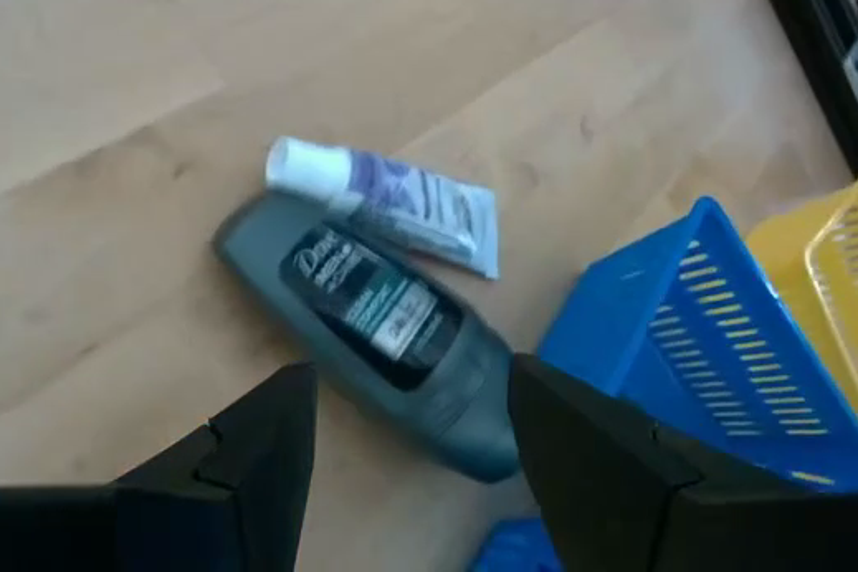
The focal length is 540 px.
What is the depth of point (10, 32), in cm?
14.7
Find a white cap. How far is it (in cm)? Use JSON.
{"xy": [309, 167], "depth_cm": 16.2}
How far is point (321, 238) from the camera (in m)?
0.15
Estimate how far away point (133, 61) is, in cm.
16.2
